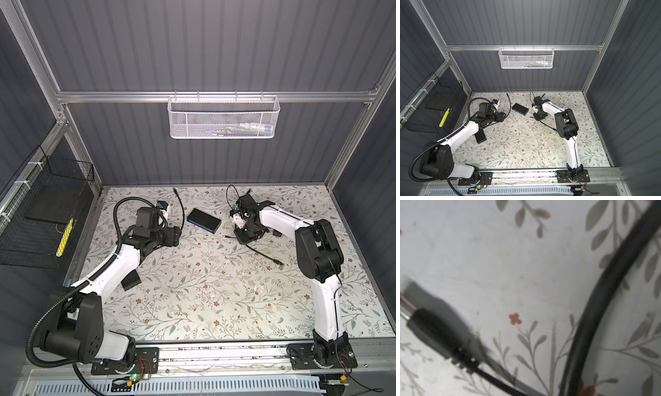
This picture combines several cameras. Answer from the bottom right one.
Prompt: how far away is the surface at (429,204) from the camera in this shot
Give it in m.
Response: It's about 0.085 metres away.

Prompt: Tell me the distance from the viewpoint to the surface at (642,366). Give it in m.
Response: The camera is 0.078 metres from the surface at (642,366).

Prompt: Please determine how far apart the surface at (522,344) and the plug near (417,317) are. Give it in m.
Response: Roughly 0.034 metres in a straight line.

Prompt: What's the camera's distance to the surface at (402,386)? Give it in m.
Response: I'd say 0.094 metres.

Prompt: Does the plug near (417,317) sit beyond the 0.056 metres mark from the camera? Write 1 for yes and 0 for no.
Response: 1

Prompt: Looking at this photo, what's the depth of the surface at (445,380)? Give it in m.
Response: I'd say 0.091 metres.

